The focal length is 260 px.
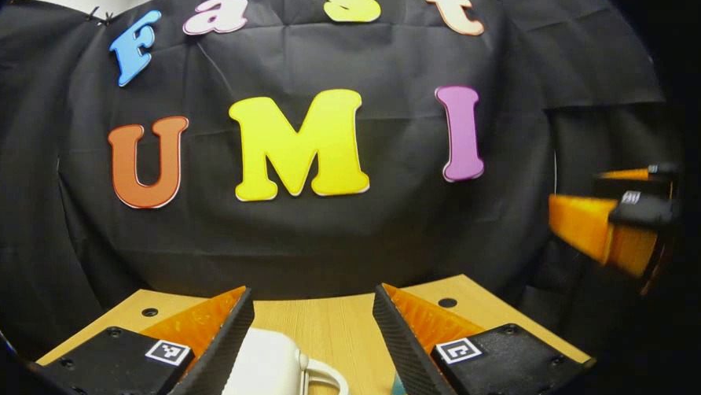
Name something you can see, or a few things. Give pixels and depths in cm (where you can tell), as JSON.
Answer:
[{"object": "wooden table", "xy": [328, 326], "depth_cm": 50.6}, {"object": "closed white suitcase", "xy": [262, 389]}]

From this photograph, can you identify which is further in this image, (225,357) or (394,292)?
(394,292)

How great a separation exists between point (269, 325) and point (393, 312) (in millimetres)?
529

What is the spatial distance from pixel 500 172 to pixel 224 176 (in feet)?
2.53

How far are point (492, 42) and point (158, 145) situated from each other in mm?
1110

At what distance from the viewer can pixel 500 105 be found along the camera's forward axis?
628mm

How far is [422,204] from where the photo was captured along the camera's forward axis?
0.63 m

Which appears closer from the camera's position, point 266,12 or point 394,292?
point 394,292

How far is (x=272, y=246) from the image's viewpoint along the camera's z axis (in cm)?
59.2

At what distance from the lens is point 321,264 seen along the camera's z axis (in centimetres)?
62.3

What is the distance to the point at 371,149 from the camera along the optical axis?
591 millimetres

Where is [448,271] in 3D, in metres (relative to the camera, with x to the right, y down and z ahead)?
(0.297, 0.250, 0.678)

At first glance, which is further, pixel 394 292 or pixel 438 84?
pixel 438 84

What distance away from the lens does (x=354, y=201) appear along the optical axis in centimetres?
60.1

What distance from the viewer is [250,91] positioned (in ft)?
1.74

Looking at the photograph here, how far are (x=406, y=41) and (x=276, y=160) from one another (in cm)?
54.2

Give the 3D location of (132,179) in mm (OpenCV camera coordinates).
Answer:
(-610, -46, 501)

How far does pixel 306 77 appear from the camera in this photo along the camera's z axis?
21.54 inches
